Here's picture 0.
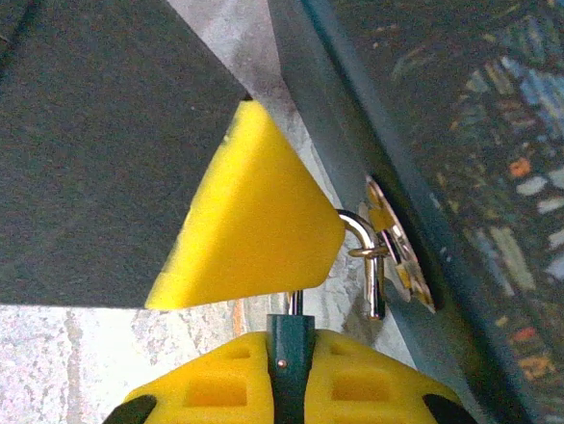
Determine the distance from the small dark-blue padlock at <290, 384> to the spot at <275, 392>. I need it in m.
around 0.004 m
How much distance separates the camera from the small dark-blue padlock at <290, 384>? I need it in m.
around 0.072 m
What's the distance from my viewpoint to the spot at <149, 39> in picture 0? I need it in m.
around 0.044 m
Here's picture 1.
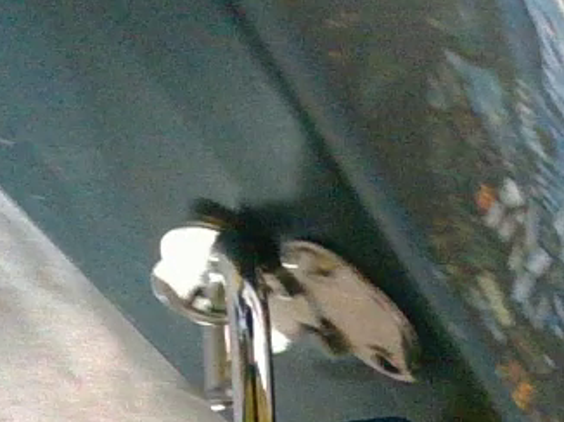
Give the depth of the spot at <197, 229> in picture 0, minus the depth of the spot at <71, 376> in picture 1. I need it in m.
-0.099 m
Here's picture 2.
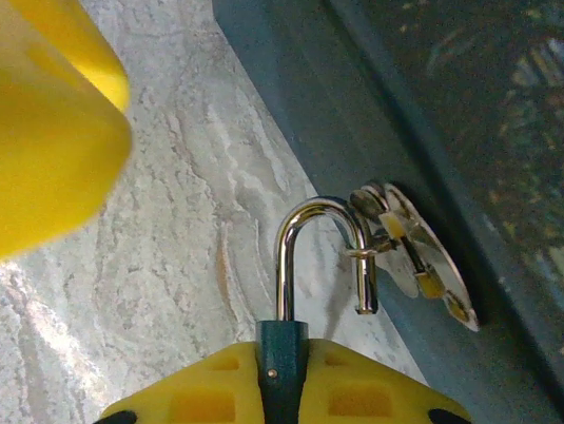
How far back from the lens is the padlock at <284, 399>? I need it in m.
around 0.072 m
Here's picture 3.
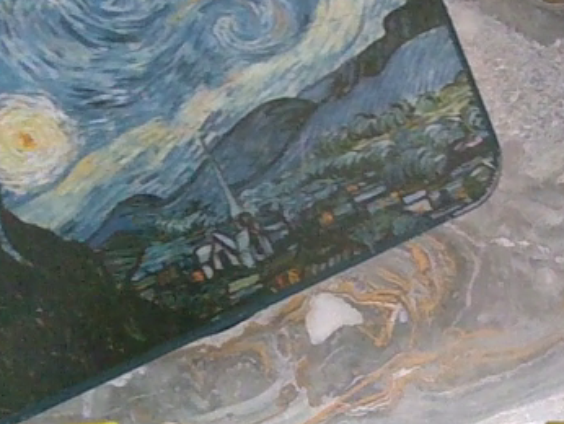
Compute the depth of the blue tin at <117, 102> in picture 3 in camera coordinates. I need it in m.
around 0.158 m
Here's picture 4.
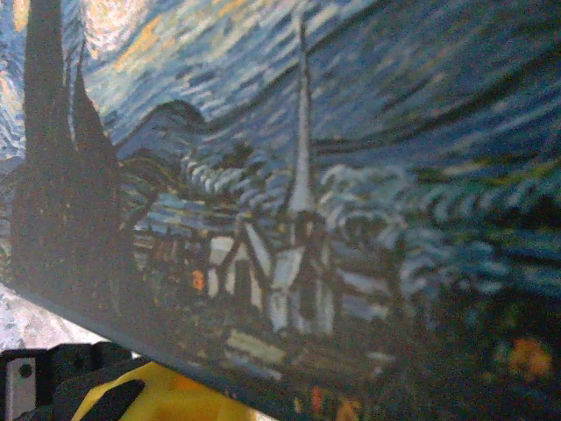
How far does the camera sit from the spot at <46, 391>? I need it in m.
around 0.161 m
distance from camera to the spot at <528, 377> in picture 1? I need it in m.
around 0.079 m
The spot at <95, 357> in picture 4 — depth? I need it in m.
around 0.182 m
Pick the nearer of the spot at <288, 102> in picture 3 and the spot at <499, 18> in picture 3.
the spot at <288, 102> in picture 3
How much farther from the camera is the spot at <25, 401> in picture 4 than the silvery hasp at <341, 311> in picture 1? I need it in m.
0.075 m
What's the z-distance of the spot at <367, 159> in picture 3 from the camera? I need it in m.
around 0.167 m
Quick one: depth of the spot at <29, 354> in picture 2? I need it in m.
around 0.112 m
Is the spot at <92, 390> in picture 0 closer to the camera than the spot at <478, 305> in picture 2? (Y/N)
N
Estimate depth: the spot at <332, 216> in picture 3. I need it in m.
around 0.166 m
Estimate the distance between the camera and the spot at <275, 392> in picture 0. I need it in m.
around 0.073 m
